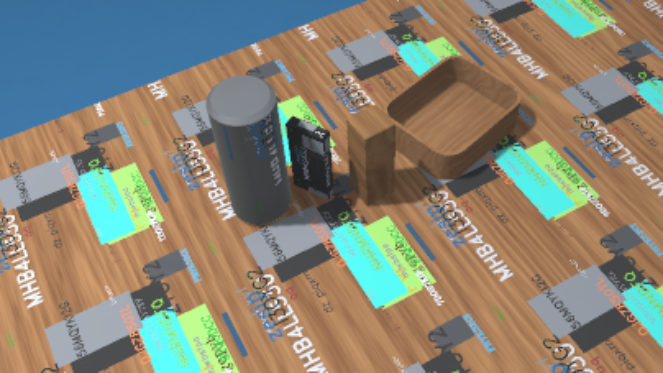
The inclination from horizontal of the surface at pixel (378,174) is 90°.
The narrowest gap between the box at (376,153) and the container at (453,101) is 3.1 centimeters.
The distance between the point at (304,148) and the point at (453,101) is 18.4 centimeters.
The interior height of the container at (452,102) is 3.1 centimeters.
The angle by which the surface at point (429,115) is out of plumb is 90°.
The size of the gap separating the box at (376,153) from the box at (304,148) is 1.6 centimeters.
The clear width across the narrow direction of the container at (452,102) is 8.4 centimeters.
